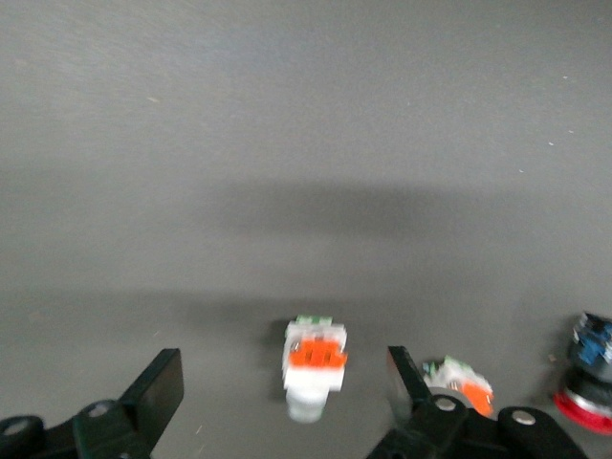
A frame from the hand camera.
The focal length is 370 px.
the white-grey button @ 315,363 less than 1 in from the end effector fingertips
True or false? False.
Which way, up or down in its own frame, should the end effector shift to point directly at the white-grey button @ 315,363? Down.
